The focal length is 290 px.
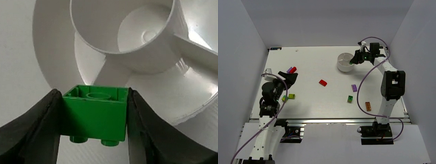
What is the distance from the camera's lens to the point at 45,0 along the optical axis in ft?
0.706

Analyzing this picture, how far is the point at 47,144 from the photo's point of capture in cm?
10.9

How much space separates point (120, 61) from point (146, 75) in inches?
2.37

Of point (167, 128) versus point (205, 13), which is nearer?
point (167, 128)

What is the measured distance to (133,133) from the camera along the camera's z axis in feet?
0.360

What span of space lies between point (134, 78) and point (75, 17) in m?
0.092

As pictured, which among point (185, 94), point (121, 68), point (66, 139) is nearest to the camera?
point (121, 68)

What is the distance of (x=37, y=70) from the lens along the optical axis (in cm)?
31.2

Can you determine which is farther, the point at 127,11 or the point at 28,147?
the point at 127,11

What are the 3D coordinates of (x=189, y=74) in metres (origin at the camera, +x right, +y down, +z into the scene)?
(0.066, -0.006, 0.237)

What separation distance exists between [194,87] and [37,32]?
0.130m

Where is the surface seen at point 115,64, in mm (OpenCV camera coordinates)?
(5, -12, 200)

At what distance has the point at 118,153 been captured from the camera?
276 millimetres

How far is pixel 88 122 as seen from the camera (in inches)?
5.36

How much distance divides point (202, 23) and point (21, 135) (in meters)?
0.196

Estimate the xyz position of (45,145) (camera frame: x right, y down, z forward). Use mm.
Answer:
(-23, 22, 105)

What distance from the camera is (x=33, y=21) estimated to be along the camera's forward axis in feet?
0.680

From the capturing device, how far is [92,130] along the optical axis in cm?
13.7

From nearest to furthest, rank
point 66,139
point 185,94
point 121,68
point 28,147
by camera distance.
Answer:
point 28,147 → point 121,68 → point 185,94 → point 66,139

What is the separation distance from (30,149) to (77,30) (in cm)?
9.9

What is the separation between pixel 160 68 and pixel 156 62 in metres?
0.023

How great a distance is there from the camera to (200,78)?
0.235m

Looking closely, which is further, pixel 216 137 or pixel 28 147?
pixel 216 137
